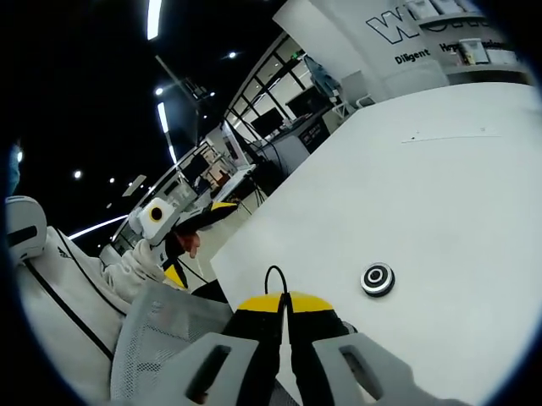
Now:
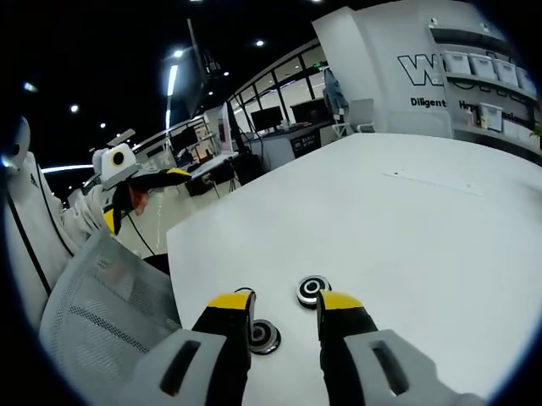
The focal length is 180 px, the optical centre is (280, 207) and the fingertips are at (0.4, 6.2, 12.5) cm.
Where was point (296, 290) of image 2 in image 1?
[360, 282]
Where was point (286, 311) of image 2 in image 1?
[354, 304]
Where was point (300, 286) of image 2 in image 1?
[363, 277]
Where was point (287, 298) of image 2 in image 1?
[352, 291]
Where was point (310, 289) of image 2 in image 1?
[374, 278]
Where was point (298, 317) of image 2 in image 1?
[368, 307]
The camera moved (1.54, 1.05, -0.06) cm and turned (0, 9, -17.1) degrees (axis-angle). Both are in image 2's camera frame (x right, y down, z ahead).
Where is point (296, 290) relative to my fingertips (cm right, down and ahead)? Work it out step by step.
In image 1: (360, 282)
Lens distortion: too large to triangulate
Depth ≈ 20.2 cm
Right of the camera ≈ 2.0 cm
Down from the camera ≈ 10.1 cm
Offset = (right, down, depth) - fingertips = (2.0, 10.1, 20.2) - (0.4, 6.2, 12.5) = (1.6, 3.9, 7.7) cm
If I closed now, would that point be between the fingertips? no
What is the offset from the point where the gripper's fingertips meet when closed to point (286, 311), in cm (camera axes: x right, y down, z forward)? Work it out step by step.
In image 1: (354, 304)
Lens distortion: too large to triangulate
Depth ≈ 19.7 cm
Right of the camera ≈ 0.8 cm
Down from the camera ≈ 13.0 cm
Offset = (right, down, depth) - fingertips = (0.8, 13.0, 19.7) - (0.4, 6.2, 12.5) = (0.4, 6.8, 7.2) cm
If I closed now, would that point be between the fingertips? no
